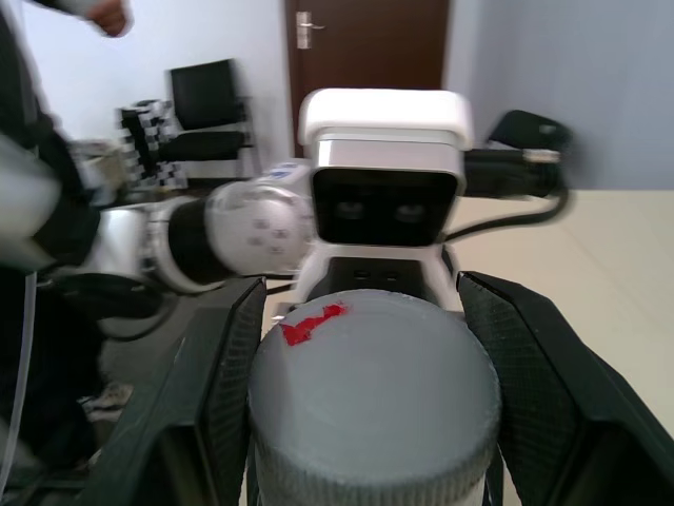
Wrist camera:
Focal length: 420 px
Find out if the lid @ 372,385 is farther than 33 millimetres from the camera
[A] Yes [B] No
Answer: [A] Yes
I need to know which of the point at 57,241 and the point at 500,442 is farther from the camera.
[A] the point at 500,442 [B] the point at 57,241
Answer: [B] the point at 57,241
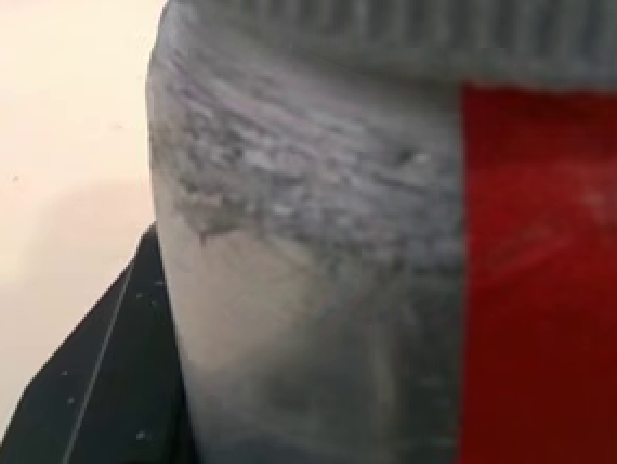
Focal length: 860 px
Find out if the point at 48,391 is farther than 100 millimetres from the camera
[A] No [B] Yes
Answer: [A] No
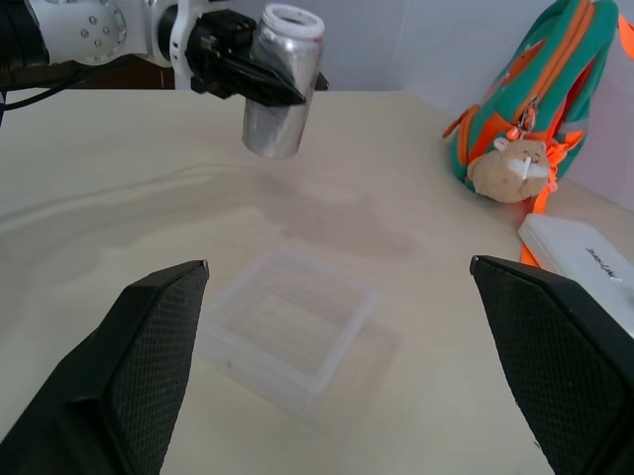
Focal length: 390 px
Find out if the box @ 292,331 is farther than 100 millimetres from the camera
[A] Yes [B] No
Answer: [A] Yes
